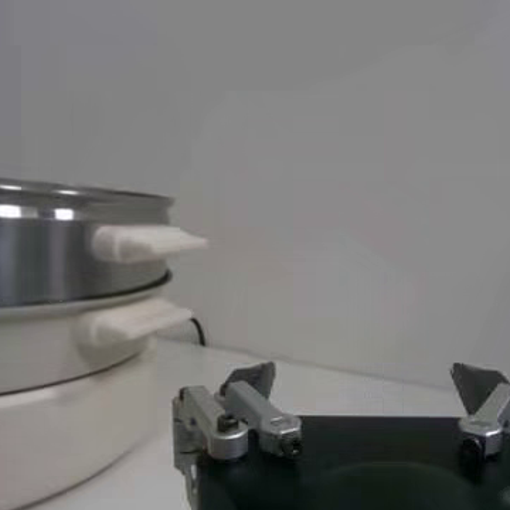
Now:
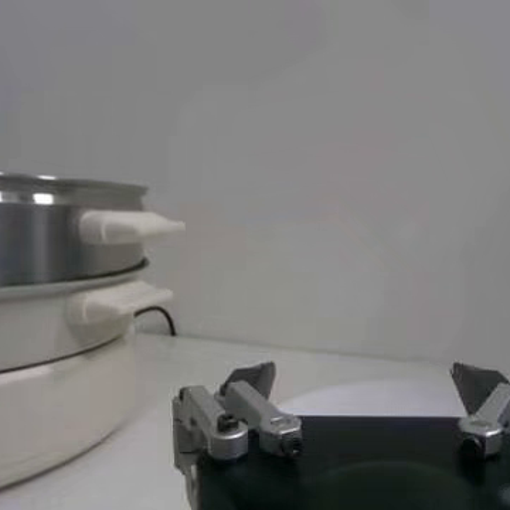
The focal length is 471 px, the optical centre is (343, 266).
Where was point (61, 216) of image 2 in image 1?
[77, 231]
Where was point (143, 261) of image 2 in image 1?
[166, 275]
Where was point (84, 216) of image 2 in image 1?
[97, 232]
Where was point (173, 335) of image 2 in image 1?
[202, 344]
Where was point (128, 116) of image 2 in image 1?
[168, 123]
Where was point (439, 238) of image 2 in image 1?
[482, 262]
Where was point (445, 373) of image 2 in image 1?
hidden
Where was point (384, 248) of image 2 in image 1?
[422, 269]
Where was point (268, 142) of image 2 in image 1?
[306, 153]
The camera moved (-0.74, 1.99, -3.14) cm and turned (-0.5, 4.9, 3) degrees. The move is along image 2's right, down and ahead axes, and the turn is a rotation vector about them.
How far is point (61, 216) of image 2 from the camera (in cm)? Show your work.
Match in image 1: (77, 231)
Lens distortion: small
Without the rotation = (77, 231) rotated by (0.5, -4.9, -3) degrees = (19, 241)
Disparity in x = 19 - 61 = -42 px
Pixels from centre = 19 - 343 = -324 px
Depth = (focal length * move right - pixels from centre * move ahead) / disparity = (471 * (-0.74) - (-324) * (-3.14)) / (-42) = (-348.54 - 1017.36) / (-42) = -1365.9 / (-42) = 32.5 cm
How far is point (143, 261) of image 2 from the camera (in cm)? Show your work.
Match in image 1: (166, 275)
Lens distortion: small
Without the rotation = (166, 275) rotated by (0.5, -4.9, -3) degrees = (119, 282)
Disparity in x = 119 - 143 = -24 px
Pixels from centre = 119 - 343 = -224 px
Depth = (focal length * move right - pixels from centre * move ahead) / disparity = (471 * (-0.74) - (-224) * (-3.14)) / (-24) = (-348.54 - 703.36) / (-24) = -1051.9 / (-24) = 43.8 cm
